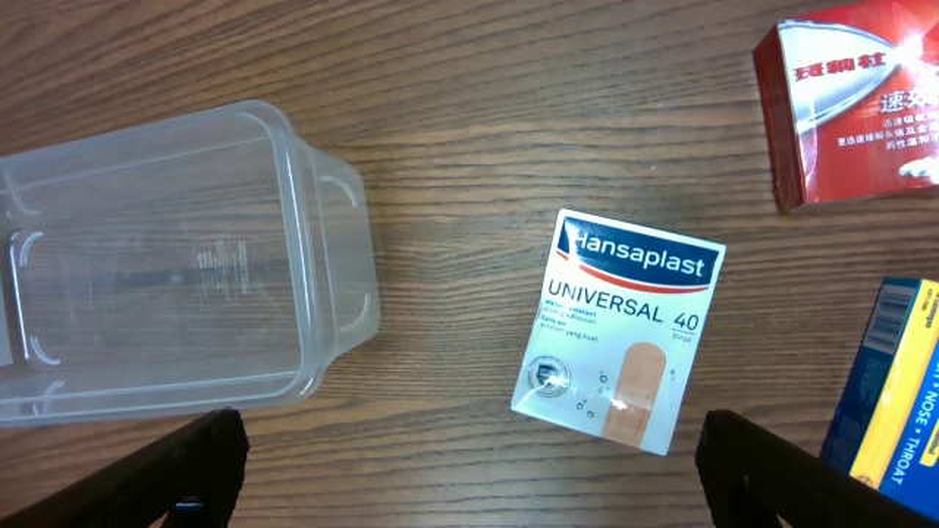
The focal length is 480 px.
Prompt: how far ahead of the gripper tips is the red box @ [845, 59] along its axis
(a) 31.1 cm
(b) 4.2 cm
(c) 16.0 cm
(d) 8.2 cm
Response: c

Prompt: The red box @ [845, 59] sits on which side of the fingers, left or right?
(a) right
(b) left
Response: a

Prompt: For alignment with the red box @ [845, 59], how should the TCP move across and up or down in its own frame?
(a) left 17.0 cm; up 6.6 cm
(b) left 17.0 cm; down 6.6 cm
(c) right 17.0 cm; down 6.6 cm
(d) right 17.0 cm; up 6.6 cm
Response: d

